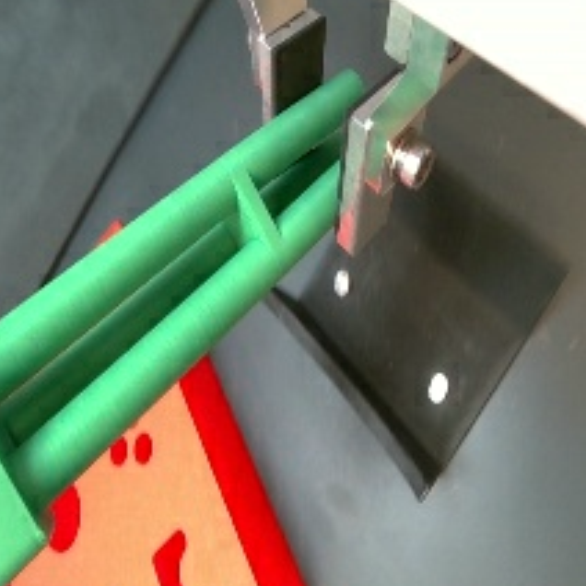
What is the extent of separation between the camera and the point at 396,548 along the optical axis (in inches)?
9.97

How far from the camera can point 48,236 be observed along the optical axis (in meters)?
0.389

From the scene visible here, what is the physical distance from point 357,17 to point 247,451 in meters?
0.247

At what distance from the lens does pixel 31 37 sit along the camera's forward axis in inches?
13.59

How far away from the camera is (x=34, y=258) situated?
39.1cm

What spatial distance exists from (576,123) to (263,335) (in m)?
0.218

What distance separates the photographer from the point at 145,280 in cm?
12.1

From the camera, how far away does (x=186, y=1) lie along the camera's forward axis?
36.6 cm

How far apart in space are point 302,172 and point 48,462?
10.1 cm

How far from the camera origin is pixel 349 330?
27.5 centimetres

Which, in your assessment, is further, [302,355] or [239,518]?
[302,355]

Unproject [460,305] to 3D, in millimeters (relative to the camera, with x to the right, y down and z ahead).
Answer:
(97, 5, 251)

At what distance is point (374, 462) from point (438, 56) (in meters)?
0.200

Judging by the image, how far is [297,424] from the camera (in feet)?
0.945

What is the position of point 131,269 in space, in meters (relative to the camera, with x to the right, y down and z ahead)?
(-0.043, -0.005, 0.116)

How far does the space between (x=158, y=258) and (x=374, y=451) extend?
188mm

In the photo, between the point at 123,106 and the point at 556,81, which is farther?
the point at 123,106

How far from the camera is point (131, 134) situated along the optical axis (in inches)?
15.31

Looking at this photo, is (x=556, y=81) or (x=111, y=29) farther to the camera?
(x=111, y=29)

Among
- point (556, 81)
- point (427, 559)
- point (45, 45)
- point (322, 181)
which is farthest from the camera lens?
point (45, 45)

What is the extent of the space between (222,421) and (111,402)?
187 mm

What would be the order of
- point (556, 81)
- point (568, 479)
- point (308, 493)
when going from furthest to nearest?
point (308, 493) > point (568, 479) > point (556, 81)

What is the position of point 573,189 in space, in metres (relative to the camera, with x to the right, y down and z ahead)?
(0.160, -0.044, 0.242)
